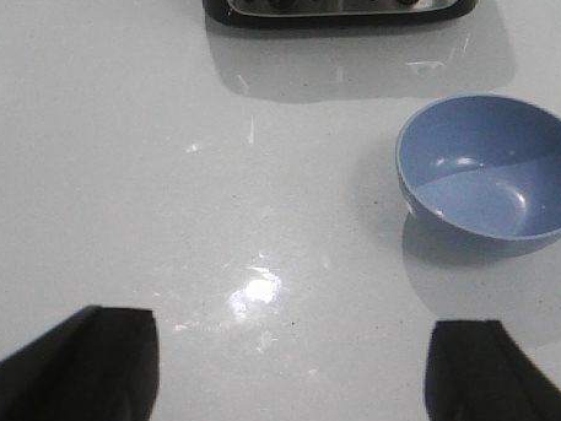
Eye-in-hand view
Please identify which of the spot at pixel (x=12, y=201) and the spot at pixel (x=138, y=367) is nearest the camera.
the spot at pixel (x=138, y=367)
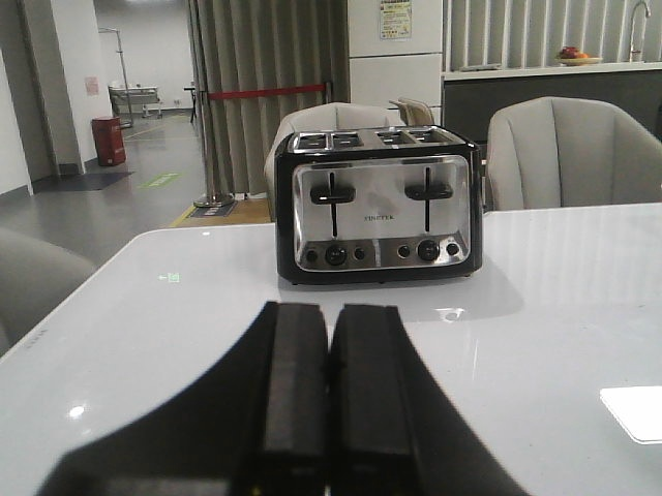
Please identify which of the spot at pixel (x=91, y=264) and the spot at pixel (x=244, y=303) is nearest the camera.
the spot at pixel (x=244, y=303)
